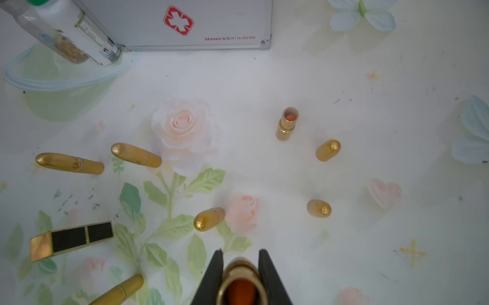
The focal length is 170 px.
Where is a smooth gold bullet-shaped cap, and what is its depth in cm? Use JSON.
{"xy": [128, 153], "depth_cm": 19.1}
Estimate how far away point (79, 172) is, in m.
0.231
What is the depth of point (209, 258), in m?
0.221
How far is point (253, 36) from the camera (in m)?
0.246
